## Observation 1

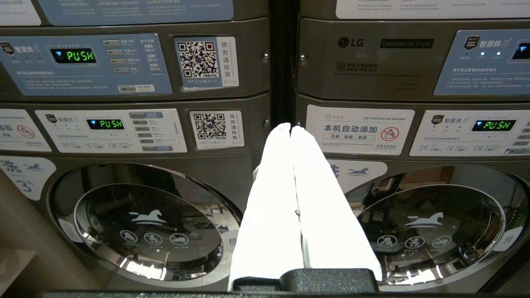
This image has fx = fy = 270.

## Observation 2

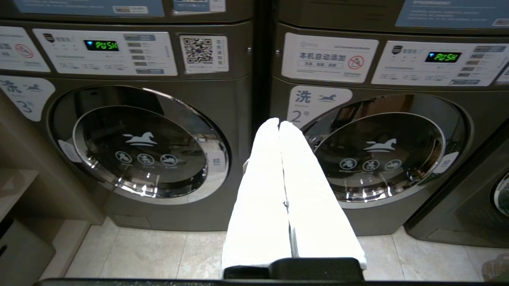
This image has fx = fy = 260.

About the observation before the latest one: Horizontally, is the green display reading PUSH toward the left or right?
left
